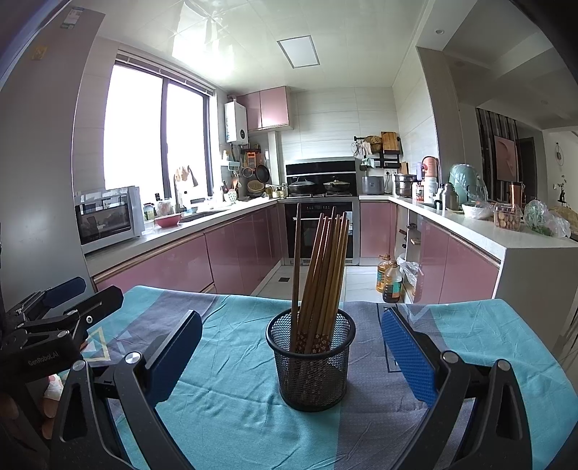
Which is further into the scene, the spot at (282, 317) or the spot at (326, 112)?
[A] the spot at (282, 317)
[B] the spot at (326, 112)
-> B
Distance of the spot at (218, 291) relative to the spot at (326, 112)?
[A] 2.50m
[B] 1.68m
-> A
Estimate the distance between the camera and the spot at (230, 422).
[A] 0.34m
[B] 0.18m
[C] 0.10m
-> B
Between the spot at (307, 258) and the spot at (147, 125), what's closest to the camera?
[A] the spot at (307, 258)
[B] the spot at (147, 125)
-> B
Let me know whether the spot at (218, 291) is farther from the camera than 2m.
[A] Yes
[B] No
-> B
Distance of the spot at (307, 87) from the lens?
[A] 2.28m
[B] 4.83m
[C] 21.69m
[D] 10.24m
-> A
For the log: distance between the spot at (307, 258) and the spot at (147, 125)?
[A] 1.25m
[B] 2.12m
-> B
Taking depth into account, what's the distance between the spot at (307, 87) and the spot at (282, 317)?
[A] 2.98m
[B] 10.02m
[C] 5.47m
-> A
